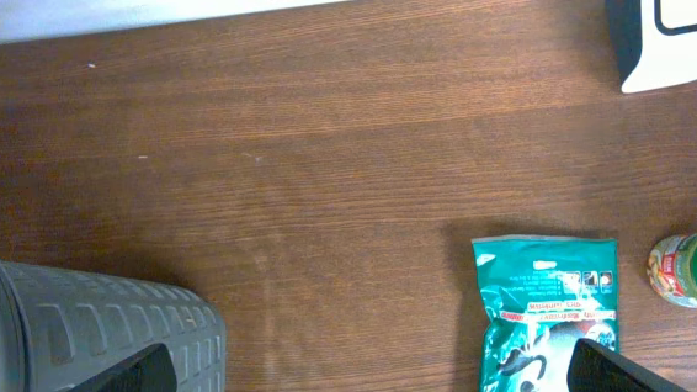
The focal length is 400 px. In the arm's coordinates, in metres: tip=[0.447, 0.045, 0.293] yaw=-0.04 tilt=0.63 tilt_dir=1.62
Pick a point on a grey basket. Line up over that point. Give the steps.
Grey basket: pixel (102, 351)
Where the gripper would land: (393, 308)
Gap right in the image ≈ -0.139 m
Gap up in the image ≈ -0.015 m
Image right, in the arm's axes = (cos(yaw), sin(yaw)) = (cos(-0.04), sin(-0.04)) = (0.999, -0.040)
Image up, in the arm's axes = (-sin(yaw), cos(yaw)) = (0.040, 0.999)
Move = gap right × image right + gap up × image up = -0.139 × (0.999, -0.040) + (-0.015) × (0.040, 0.999) = (-0.139, -0.009) m
Goal = tip + move = (0.447, 0.045) + (-0.139, -0.009) = (0.308, 0.036) m
Length of the move = √((-0.139)² + (-0.009)²) = 0.139 m
Already lined up (within 0.02 m)? 0.139 ≥ 0.02, so no
